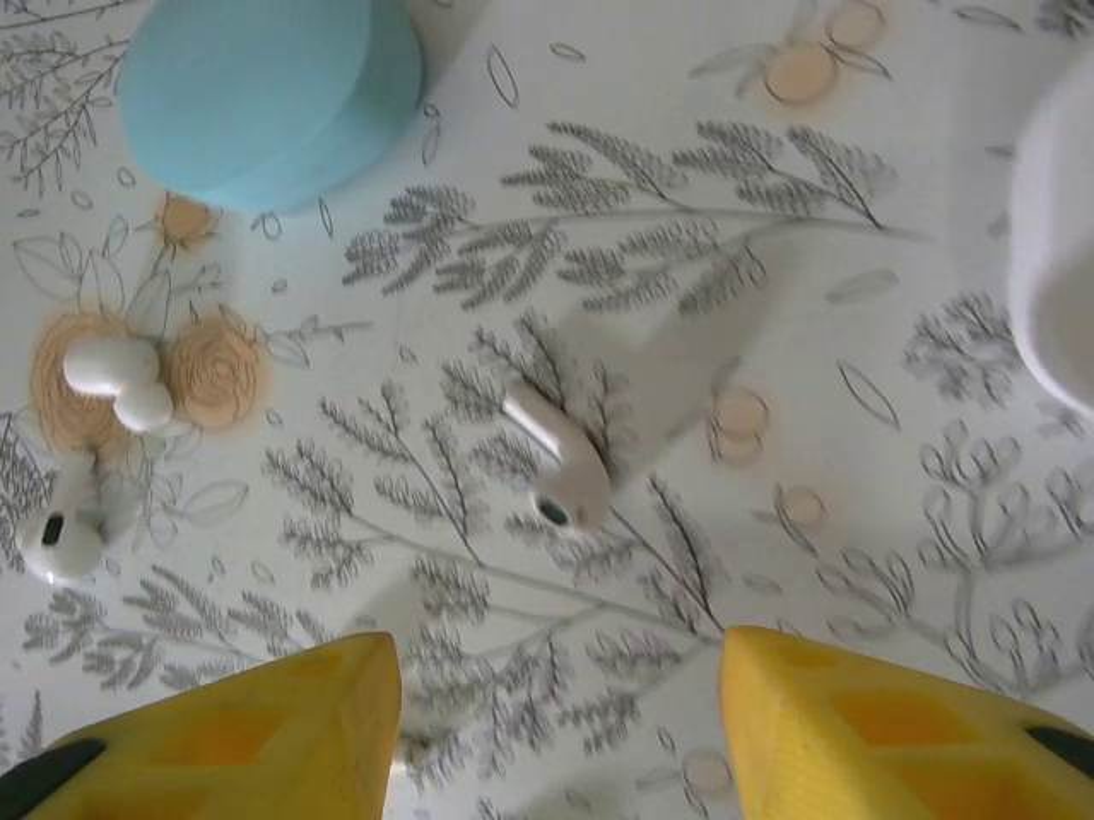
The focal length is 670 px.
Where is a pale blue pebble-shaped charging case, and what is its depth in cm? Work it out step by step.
Location: (260, 103)
Edge pixels: (122, 105), (416, 105)
Apparent size = 416 - 122 = 294 px
Real size ≈ 5.7 cm
Distance = focal length · real size / apparent size = 670 · 5.7 / 294 = 13.0 cm
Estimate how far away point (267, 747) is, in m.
0.06
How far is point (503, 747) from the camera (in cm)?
14.1
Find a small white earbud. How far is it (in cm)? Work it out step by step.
Location: (571, 496)
Edge pixels: (541, 396), (583, 531)
Apparent size = √((583 - 541)² + (531 - 396)²) = 141 px
Real size ≈ 2.8 cm
Distance = focal length · real size / apparent size = 670 · 2.8 / 141 = 13.3 cm
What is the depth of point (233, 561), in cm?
15.9
